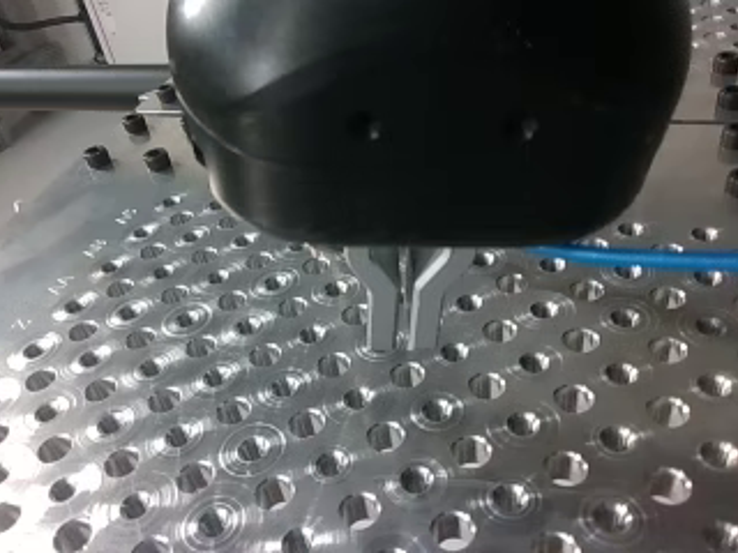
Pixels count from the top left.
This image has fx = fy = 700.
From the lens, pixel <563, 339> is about eighteen centimetres away.
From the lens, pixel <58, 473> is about seventeen centimetres away.
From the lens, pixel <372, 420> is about seventeen centimetres away.
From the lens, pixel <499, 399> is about seventeen centimetres away.
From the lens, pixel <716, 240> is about twenty centimetres away.
